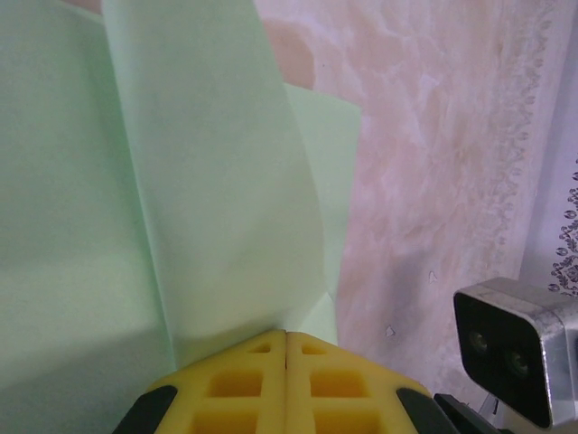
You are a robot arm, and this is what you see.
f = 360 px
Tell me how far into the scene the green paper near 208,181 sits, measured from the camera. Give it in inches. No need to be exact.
roughly 3 inches
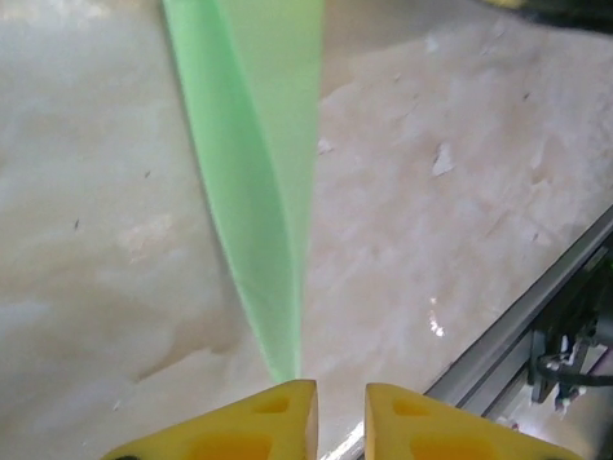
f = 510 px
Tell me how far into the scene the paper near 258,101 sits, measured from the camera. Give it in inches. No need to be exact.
roughly 5 inches
